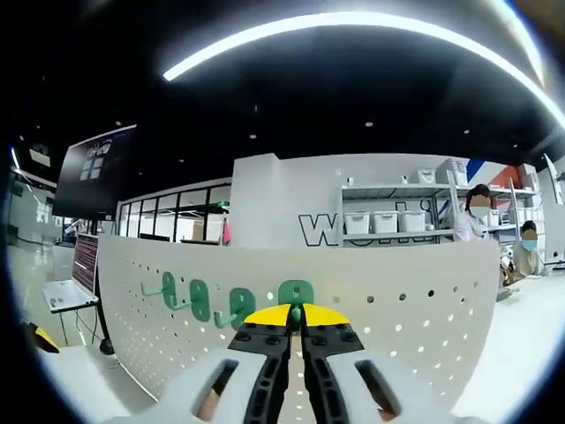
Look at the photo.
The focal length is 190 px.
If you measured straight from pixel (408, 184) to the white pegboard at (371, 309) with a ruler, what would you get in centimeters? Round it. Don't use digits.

Two hundred twenty-nine centimetres.

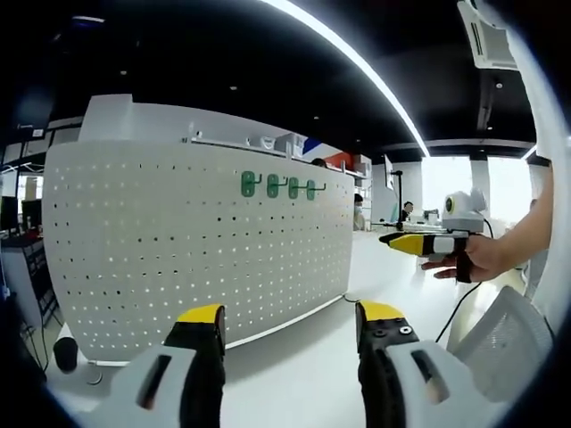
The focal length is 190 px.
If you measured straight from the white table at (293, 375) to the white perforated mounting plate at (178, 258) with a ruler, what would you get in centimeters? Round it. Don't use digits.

Twenty-seven centimetres.

